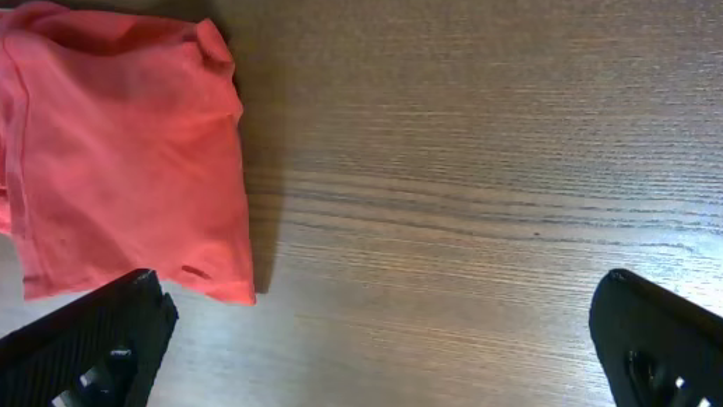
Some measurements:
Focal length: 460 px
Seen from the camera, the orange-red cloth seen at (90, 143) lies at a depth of 254 mm.
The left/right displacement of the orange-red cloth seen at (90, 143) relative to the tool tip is 164 mm to the left.
